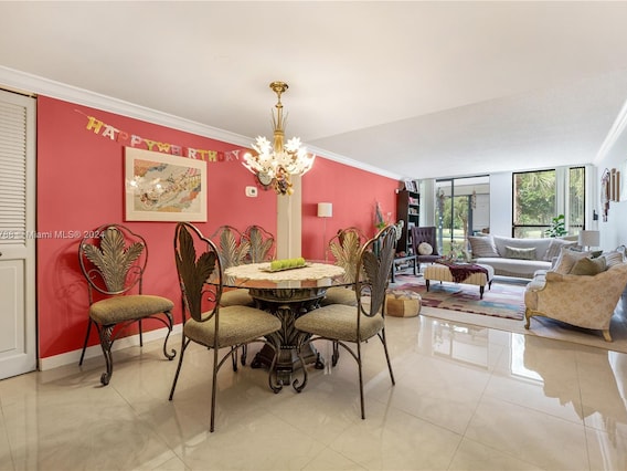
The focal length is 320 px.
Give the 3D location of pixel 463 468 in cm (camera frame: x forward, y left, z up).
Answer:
(141, -67, -104)

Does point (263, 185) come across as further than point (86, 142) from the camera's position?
Yes

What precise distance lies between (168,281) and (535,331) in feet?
12.4

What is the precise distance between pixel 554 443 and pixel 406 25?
2.29 m

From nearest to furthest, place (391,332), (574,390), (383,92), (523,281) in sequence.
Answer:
(574,390)
(383,92)
(391,332)
(523,281)

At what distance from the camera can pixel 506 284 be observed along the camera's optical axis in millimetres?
5705

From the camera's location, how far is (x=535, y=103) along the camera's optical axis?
3.18 meters

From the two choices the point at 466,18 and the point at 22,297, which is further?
the point at 22,297

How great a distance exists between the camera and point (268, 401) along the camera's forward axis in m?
1.98

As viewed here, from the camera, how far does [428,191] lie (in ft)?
27.9

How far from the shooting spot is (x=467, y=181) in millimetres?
8098

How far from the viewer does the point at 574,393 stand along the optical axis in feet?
6.65

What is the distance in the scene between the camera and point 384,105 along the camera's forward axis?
112 inches

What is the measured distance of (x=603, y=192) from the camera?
202 inches

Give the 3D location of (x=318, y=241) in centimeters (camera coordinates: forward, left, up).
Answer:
(516, -8, -10)

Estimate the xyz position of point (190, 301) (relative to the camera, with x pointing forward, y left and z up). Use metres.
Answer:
(1.83, 0.71, -0.38)

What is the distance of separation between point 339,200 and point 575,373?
3.96 meters

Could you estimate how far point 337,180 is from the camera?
5.53 metres

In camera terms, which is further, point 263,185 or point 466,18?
point 263,185

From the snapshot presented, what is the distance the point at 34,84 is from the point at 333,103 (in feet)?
7.52

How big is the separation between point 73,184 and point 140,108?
891 mm

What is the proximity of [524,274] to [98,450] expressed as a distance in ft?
20.2

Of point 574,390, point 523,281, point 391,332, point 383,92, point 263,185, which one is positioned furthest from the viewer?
point 523,281
